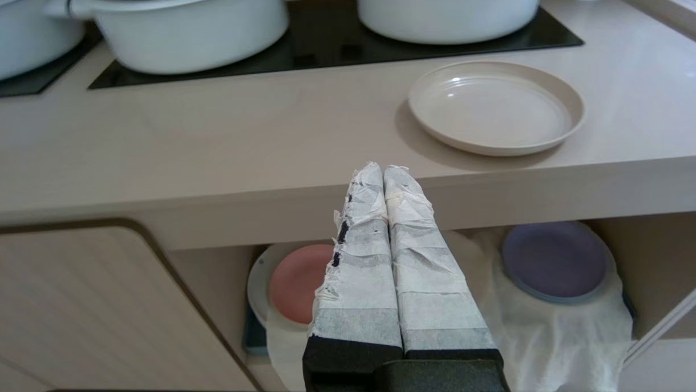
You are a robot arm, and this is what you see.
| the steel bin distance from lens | not in this picture |
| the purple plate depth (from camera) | 781 mm |
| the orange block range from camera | no orange block in view |
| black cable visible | no |
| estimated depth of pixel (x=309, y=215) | 427 mm |
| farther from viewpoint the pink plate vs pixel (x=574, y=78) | the pink plate |
